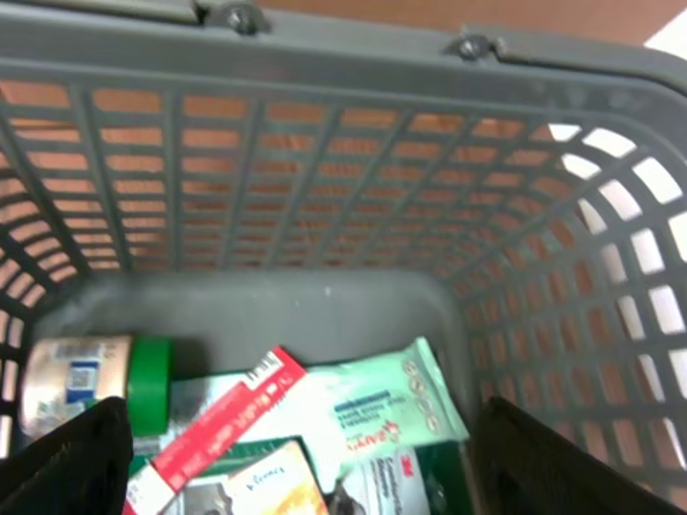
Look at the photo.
Give the 3D distance separating pixel [215, 322] and pixel [477, 40].
~272 mm
Need to know if pixel [375, 417] is further from the camera than pixel [477, 40]. (Y/N)
Y
Relative to the camera, is pixel [637, 231] nearer than pixel [215, 322]? (Y/N)
Y
Give an estimate of the distance between pixel [375, 417] and pixel [264, 354].
~99 mm
Give me the range from the camera to pixel [15, 319].
~295 mm
